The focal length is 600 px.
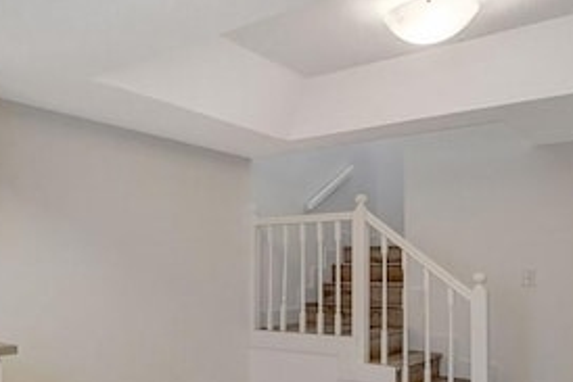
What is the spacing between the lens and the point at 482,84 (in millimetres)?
3870

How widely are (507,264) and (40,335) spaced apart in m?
3.72

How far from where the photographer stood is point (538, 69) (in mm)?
3738

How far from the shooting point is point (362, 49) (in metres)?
3.93

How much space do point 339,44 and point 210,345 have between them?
2338 mm

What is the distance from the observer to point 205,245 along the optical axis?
4.66 metres

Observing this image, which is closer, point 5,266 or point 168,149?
point 5,266

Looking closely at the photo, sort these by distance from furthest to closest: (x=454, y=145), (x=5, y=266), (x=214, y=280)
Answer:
(x=454, y=145) → (x=214, y=280) → (x=5, y=266)

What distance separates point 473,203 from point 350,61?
1.97 meters

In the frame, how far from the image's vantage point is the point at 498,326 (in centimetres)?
524

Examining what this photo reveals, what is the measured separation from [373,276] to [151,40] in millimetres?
4193

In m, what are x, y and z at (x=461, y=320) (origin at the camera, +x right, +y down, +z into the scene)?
(1.43, 1.14, 5.55)

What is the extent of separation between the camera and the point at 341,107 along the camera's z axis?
4314 mm

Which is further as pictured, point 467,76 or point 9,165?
point 467,76

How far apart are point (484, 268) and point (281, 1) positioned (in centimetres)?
363

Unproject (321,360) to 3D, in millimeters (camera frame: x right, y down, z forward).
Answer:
(252, 1328, 4748)

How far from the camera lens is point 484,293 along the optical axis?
172 inches

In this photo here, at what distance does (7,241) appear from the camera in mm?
3056

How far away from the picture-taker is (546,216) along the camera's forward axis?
5.21 m

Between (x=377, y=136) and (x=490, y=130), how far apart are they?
4.34ft

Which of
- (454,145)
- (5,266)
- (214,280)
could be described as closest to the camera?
(5,266)

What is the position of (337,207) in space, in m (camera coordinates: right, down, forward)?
(0.50, 0.21, 6.91)

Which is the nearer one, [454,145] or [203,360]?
[203,360]
